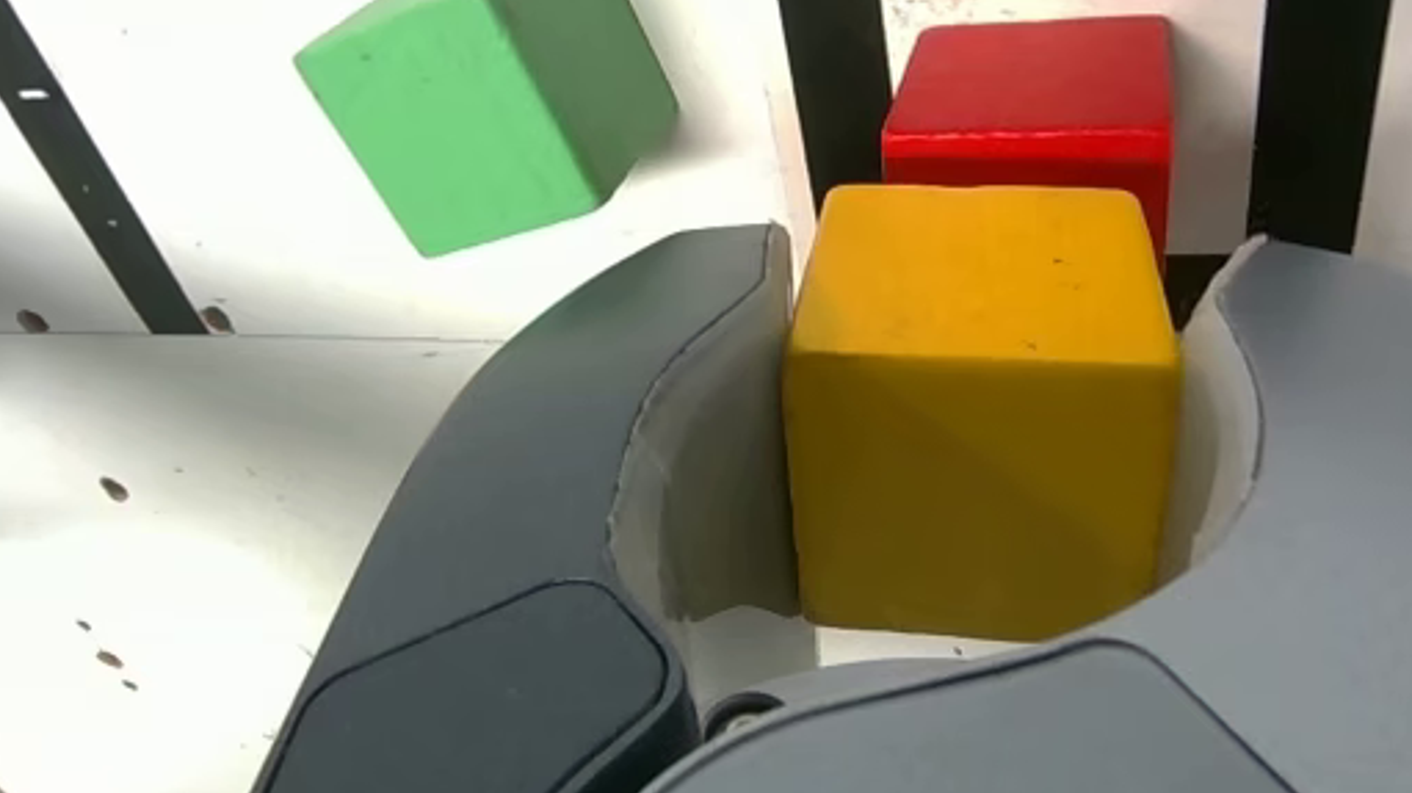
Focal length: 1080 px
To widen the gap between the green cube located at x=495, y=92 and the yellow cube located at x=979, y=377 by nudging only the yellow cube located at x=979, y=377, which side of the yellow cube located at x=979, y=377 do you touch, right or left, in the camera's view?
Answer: left
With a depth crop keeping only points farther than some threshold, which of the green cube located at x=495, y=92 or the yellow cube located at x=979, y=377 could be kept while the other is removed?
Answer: the green cube
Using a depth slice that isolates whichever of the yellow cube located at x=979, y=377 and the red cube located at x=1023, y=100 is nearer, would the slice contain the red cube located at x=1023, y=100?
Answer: no
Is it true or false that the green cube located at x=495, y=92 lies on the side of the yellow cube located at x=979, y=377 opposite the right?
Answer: true
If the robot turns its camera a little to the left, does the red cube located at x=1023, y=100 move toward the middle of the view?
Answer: no
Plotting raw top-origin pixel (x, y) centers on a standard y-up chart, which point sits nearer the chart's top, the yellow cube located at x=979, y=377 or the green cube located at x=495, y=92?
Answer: the yellow cube
